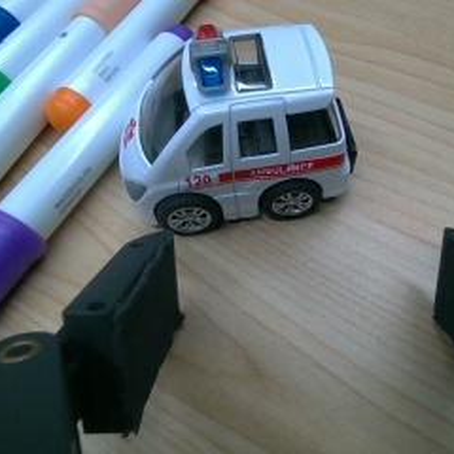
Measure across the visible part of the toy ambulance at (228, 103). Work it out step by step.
Real size ≈ 4.6 cm
Opposite edges: (217, 35), (247, 218)
Size in the image = √((247 - 217)² + (218 - 35)²) = 185 px
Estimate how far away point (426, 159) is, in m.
0.13
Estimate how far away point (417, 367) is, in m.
0.10
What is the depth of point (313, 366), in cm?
9.7
